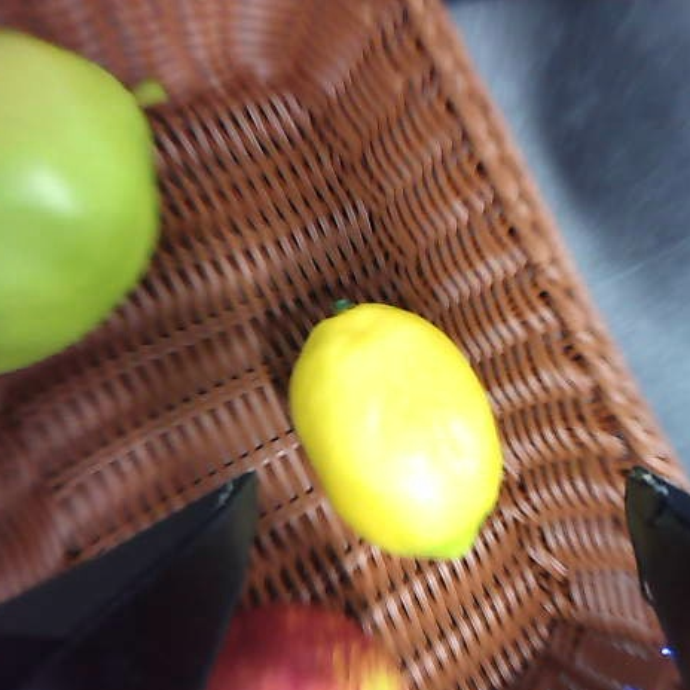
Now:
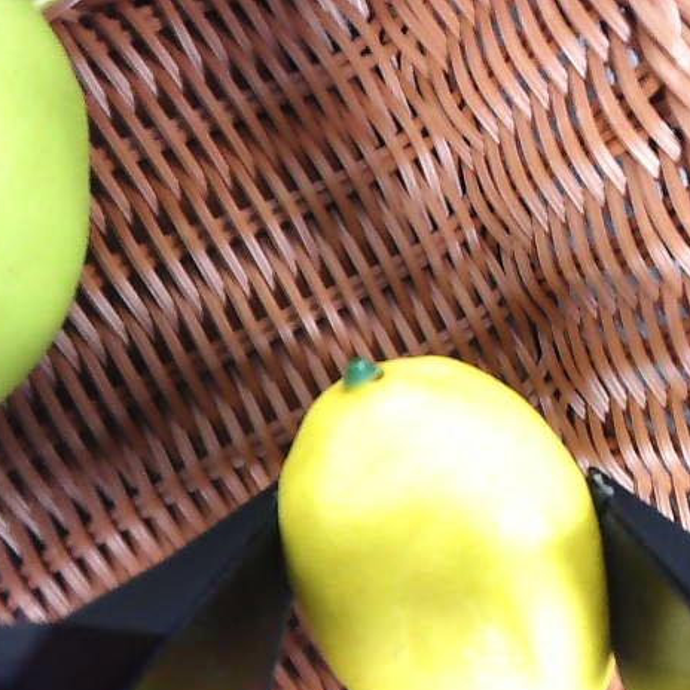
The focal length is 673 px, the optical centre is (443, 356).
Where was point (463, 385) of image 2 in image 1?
[378, 316]
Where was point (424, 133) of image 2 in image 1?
[348, 192]
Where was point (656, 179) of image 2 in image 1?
[484, 212]
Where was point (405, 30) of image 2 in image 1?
[335, 134]
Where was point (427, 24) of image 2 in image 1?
[350, 130]
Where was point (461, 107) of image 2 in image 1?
[371, 179]
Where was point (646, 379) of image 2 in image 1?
[489, 336]
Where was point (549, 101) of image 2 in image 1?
[424, 173]
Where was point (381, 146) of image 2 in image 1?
[320, 200]
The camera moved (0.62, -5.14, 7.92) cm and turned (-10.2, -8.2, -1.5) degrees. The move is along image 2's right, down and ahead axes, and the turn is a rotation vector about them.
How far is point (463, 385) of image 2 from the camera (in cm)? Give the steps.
Match in image 1: (378, 316)
Lens distortion: small
Without the rotation = (378, 316) rotated by (10.2, 8.2, 1.5) degrees = (477, 193)
Parallax in y = 193 - 385 = -192 px
Pixels from centre = 193 - 356 = -163 px
Depth = (focal length * move down - pixels from centre * move ahead) / parallax = (673 * (-5.14) - (-163) * 7.92) / (-192) = (-3459.22 - (-1290.96)) / (-192) = -2168.26 / (-192) = 11.3 cm
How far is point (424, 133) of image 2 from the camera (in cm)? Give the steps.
Match in image 1: (348, 192)
Lens distortion: small
Without the rotation = (348, 192) rotated by (10.2, 8.2, 1.5) degrees = (448, 59)
Parallax in y = 59 - 133 = -74 px
Pixels from centre = 59 - 356 = -297 px
Depth = (focal length * move down - pixels from centre * move ahead) / parallax = (673 * (-5.14) - (-297) * 7.92) / (-74) = (-3459.22 - (-2352.24)) / (-74) = -1106.98 / (-74) = 15.0 cm
